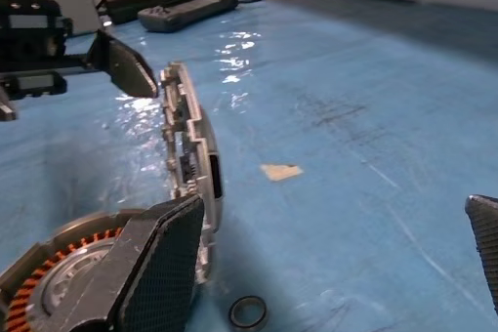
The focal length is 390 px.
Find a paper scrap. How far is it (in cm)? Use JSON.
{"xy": [282, 172], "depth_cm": 29.2}
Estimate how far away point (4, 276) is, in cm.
18.7
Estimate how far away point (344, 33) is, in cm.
59.1
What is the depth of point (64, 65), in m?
0.244
